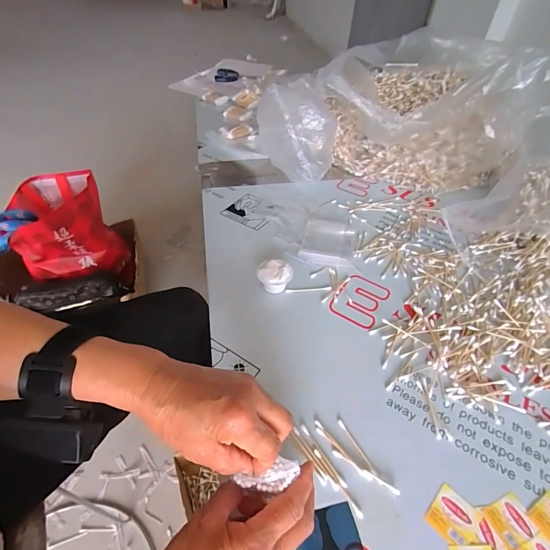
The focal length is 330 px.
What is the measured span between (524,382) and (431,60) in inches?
30.67

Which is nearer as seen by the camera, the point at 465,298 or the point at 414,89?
the point at 465,298

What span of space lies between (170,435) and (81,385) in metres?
0.077

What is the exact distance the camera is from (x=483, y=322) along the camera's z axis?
46.9 cm

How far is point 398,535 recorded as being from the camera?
0.310 m

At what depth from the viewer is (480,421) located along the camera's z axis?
1.261 ft

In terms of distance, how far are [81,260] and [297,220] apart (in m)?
0.626

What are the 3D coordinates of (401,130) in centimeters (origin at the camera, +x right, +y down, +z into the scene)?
(22.7, -26.0, 60.0)

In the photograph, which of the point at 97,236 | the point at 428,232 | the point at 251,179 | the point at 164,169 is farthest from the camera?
the point at 164,169

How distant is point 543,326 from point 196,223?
42.20 inches

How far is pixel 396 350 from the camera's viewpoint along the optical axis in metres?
0.445

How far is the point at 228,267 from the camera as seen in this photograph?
1.802 ft

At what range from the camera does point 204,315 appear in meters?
0.485

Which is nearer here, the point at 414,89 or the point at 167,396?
the point at 167,396

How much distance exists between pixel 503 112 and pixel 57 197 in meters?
1.059

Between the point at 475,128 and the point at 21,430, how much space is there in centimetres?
87.1

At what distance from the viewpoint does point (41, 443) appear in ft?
0.827

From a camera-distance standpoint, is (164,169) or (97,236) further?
(164,169)

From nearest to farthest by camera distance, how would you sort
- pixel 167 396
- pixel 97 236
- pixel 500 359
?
pixel 167 396, pixel 500 359, pixel 97 236

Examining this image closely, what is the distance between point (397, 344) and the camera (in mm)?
451

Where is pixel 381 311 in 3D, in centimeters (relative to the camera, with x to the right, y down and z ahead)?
(15.7, 5.4, 49.2)

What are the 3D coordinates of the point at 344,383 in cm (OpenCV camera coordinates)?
(8.6, 13.4, 41.3)

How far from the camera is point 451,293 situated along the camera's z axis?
0.510m
